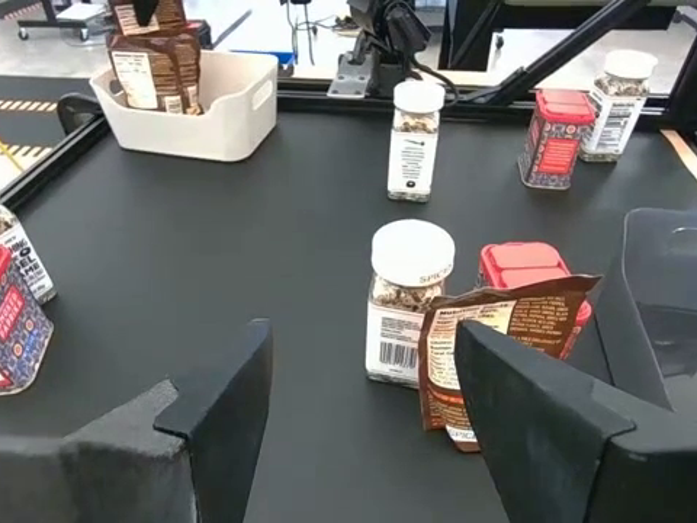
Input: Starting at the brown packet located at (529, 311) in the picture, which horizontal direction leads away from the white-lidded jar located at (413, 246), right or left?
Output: right
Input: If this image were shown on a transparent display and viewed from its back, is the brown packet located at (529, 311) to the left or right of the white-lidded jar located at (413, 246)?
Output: left
